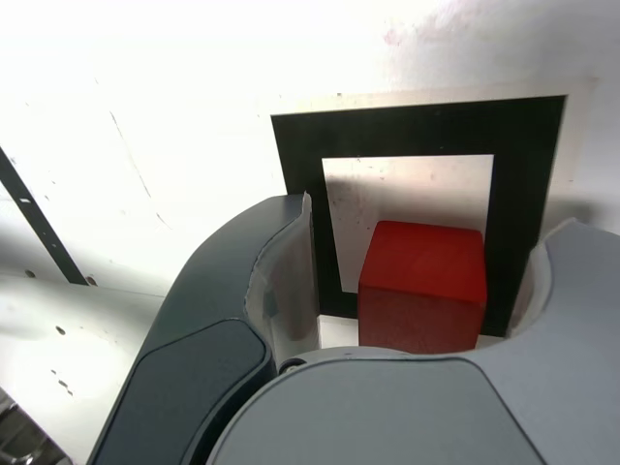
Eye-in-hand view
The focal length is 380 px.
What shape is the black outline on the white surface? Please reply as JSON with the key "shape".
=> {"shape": "square"}
How much distance lies between the cube at [424, 283] and the spot at [165, 77], point to point?
=> about 5.0in
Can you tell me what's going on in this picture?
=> A grey gripper is positioned over a red cube that sits on a white, scuffed surface marked with a black square outline.
As seen in the photo, which lies farther from the camera: the spot at [194, 270] or the spot at [216, 77]?
=> the spot at [216, 77]
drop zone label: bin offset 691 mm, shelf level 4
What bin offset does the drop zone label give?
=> 691 mm
Is the cube at [424, 283] located more distant from the camera compared to the spot at [160, 404]?
=> yes
Where along the depth axis is the spot at [326, 206], counting from the camera?
=> about 6.3in
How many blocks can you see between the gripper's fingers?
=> There is one block between the fingers.
